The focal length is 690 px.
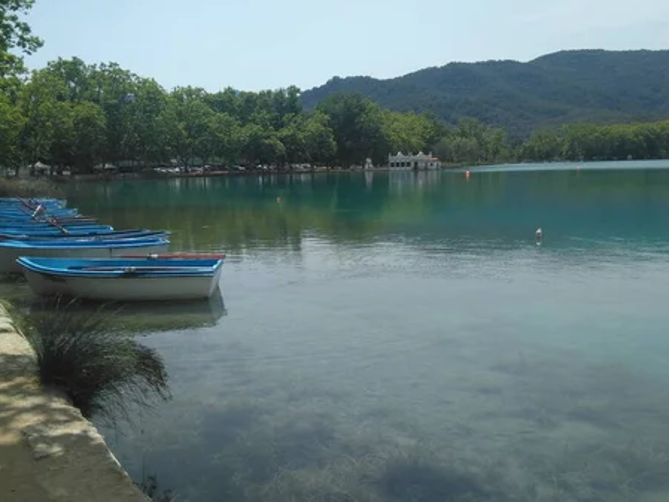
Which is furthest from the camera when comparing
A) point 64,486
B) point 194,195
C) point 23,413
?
point 194,195

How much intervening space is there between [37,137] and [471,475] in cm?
6948

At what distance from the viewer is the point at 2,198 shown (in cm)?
3334

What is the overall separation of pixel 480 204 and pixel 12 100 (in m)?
36.0

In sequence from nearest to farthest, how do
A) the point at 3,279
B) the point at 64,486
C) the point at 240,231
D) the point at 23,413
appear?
the point at 64,486
the point at 23,413
the point at 3,279
the point at 240,231

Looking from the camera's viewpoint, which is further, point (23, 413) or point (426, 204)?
point (426, 204)

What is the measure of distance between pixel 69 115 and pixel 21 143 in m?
8.57

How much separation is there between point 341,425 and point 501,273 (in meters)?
11.4

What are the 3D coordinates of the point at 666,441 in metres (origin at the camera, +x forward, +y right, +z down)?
(7.91, 3.82, 2.19)

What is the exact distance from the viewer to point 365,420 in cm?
846

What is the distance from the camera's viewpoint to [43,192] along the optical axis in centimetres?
3997

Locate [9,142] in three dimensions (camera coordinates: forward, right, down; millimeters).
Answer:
(52449, -24654, -8258)

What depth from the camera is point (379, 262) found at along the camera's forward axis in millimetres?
20946

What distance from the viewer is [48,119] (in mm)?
70599

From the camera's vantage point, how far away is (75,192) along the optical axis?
2281 inches

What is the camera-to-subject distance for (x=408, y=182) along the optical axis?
259ft

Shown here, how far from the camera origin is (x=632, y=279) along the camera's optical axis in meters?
17.7

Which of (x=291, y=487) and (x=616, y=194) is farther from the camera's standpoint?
(x=616, y=194)

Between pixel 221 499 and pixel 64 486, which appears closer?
pixel 64 486

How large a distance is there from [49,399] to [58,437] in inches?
39.4

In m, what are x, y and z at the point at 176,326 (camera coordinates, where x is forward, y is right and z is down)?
(13.11, -3.00, 1.44)

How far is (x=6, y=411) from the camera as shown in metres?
6.29

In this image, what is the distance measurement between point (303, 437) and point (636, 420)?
412 cm
